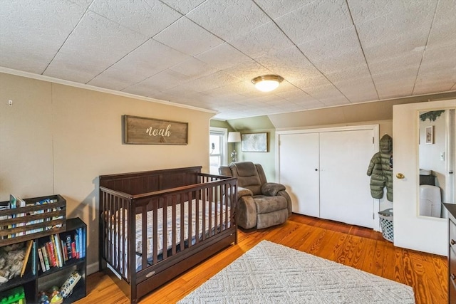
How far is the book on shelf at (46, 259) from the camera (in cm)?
168.6
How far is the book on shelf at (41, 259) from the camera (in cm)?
166.7
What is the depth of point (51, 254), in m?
1.715
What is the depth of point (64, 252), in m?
1.788
